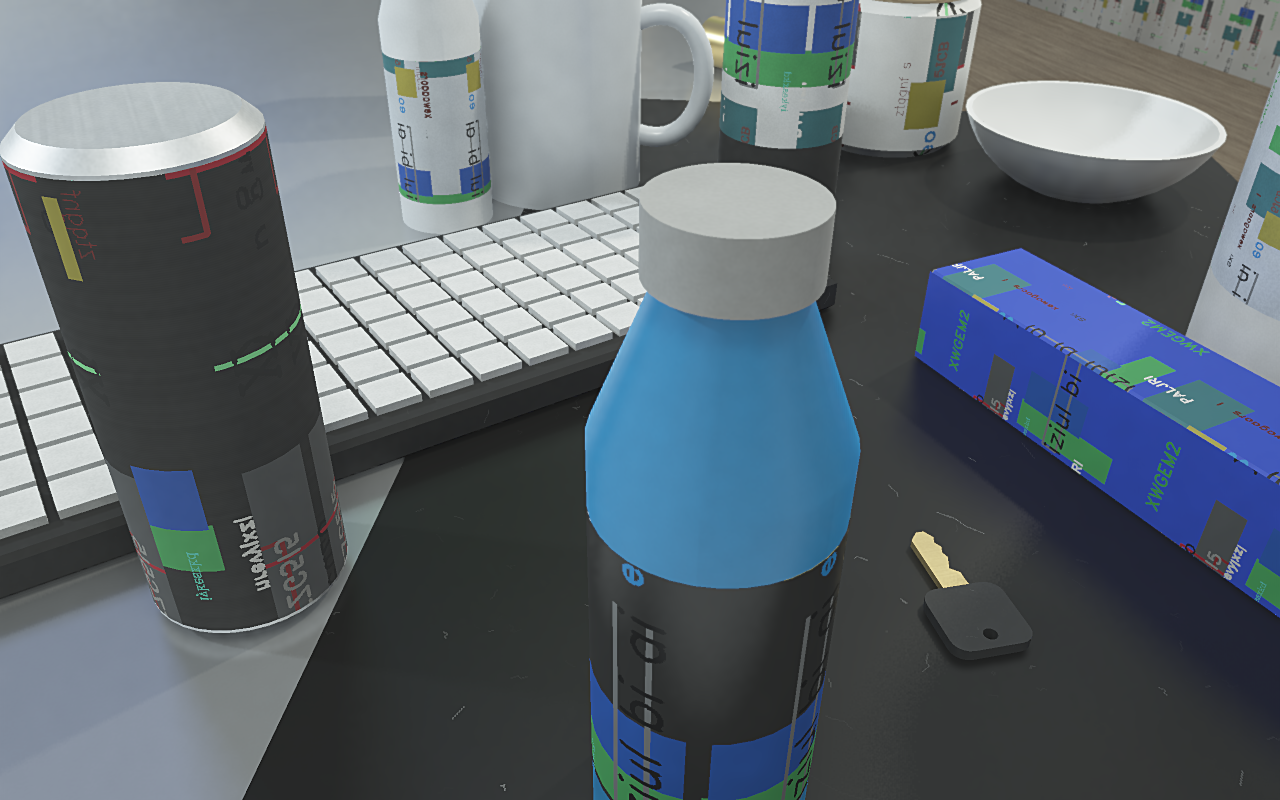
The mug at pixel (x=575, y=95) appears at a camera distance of 48.4 cm.
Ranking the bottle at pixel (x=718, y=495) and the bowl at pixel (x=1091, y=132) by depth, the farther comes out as the bowl.
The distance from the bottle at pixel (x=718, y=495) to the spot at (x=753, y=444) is 1.0 cm.
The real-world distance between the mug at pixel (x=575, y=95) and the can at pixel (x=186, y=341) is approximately 29.9 cm.
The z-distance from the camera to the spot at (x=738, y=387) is 15.7 cm.
